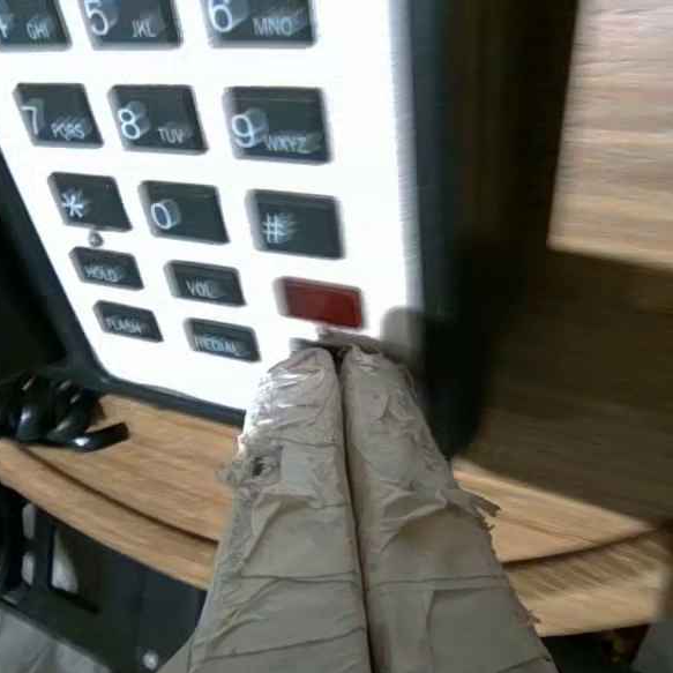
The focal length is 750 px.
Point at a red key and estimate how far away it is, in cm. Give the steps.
Location: (320, 303)
Edges: (280, 298), (362, 311)
Span in pixels = sqrt((362 - 280)^2 + (311 - 298)^2) = 83 px
True span: about 1.4 cm
Depth = focal length * true span / span in pixels = 750 * 1.4 / 83 = 12.7 cm
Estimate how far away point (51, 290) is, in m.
0.153
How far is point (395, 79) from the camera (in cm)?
9.0
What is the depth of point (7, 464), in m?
0.270
